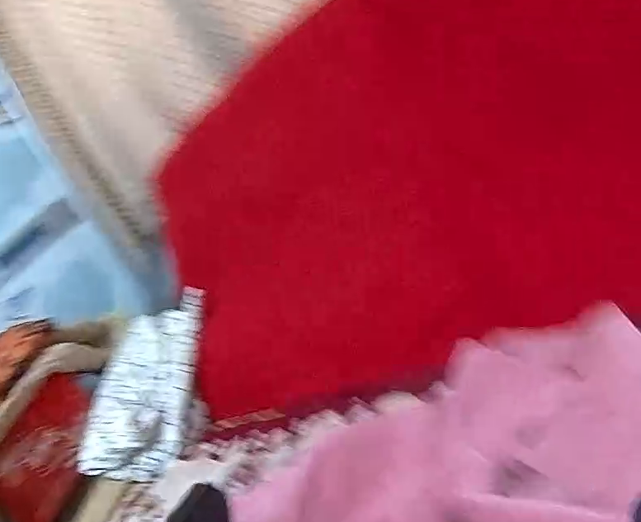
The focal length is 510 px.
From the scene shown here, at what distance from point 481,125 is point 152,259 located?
1.018 meters

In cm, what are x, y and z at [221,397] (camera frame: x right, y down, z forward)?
(-16.9, 21.9, 80.7)

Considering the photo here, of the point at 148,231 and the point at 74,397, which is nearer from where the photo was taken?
the point at 74,397

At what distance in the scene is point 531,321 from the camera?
1.400 ft

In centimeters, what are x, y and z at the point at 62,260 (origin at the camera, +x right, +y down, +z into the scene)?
(-72.7, -2.6, 128.7)

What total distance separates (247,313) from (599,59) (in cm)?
58.2

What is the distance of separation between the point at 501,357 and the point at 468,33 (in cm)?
35.0

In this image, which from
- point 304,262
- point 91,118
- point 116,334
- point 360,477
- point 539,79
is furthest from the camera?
point 91,118

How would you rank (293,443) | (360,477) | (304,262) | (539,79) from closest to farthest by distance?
(360,477)
(539,79)
(293,443)
(304,262)

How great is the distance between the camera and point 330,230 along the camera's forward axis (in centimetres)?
63.3

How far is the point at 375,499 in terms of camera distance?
1.106ft

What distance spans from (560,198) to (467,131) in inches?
4.98

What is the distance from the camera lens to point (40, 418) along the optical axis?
810 mm

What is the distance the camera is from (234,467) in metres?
0.581

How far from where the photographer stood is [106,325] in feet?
3.564

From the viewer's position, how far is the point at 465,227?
1.602ft

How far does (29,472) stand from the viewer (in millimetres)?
762

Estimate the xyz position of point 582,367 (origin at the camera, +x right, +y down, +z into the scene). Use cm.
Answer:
(15.3, 6.1, 26.4)

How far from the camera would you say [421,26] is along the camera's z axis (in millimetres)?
534

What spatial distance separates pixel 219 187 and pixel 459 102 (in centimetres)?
46.2

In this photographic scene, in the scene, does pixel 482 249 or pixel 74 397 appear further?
pixel 74 397

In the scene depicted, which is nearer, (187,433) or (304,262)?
(304,262)

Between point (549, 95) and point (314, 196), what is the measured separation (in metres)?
0.326
